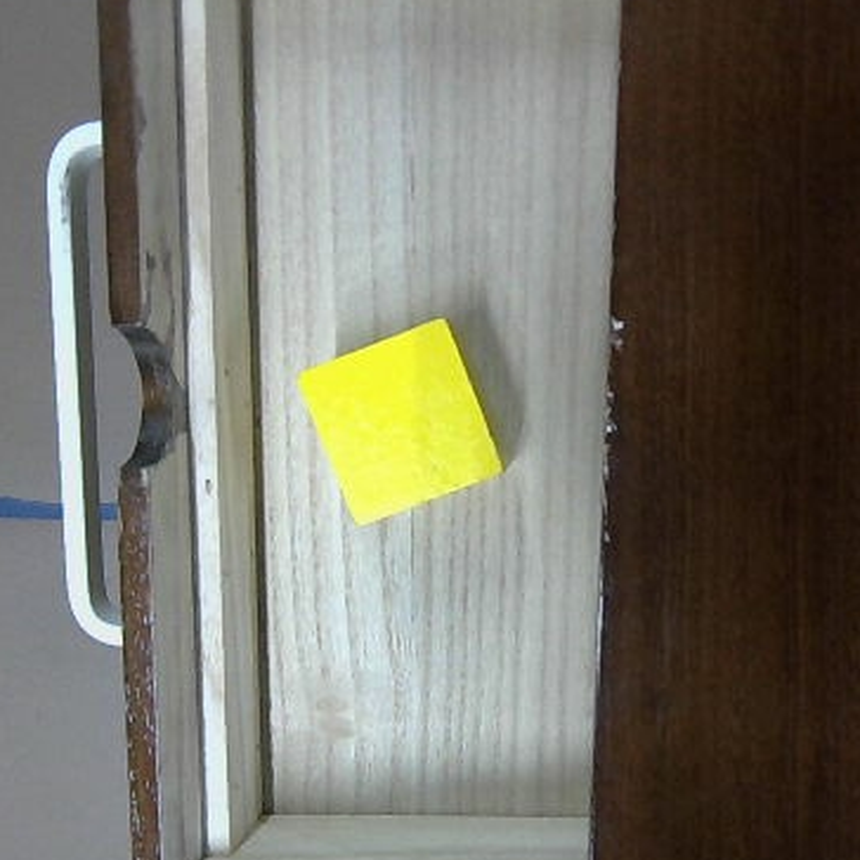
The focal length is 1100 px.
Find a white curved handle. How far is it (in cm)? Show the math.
Pixel: (79, 152)
Endpoints: (72, 129), (93, 636)
Size in pixels = sqrt((93 - 72)**2 + (636 - 129)**2) = 507 px
Real size ~ 16.0 cm
Distance = focal length * real size / size in pixels = 1100 * 16.0 / 507 = 34.7 cm
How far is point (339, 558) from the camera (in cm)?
38.7
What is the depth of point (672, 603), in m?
0.301
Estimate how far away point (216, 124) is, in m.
0.338
